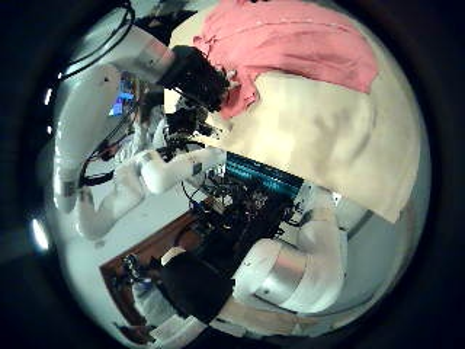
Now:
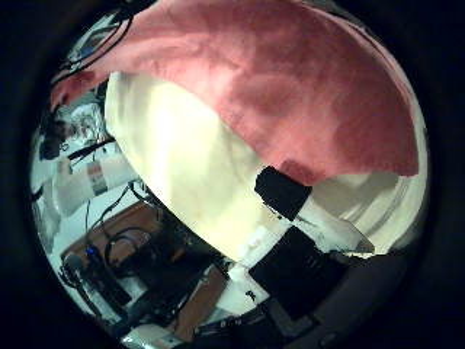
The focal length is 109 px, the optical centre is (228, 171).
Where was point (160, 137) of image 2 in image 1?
[260, 119]
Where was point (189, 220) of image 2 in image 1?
[278, 158]
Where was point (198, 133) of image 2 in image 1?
[282, 112]
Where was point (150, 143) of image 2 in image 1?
[251, 124]
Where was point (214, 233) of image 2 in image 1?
[294, 158]
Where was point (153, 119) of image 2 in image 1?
[254, 113]
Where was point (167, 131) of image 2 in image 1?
[266, 115]
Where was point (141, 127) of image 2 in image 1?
[242, 118]
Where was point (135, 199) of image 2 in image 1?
[187, 207]
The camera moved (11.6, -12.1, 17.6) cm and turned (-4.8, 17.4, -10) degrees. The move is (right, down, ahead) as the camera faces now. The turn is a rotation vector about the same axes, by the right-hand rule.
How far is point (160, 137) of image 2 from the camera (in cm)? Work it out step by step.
Match in image 1: (260, 119)
Lens distortion: too large to triangulate
Depth ≈ 12.1 cm
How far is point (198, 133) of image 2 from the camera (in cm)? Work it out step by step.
Match in image 1: (282, 112)
Lens distortion: too large to triangulate
Depth ≈ 9.4 cm
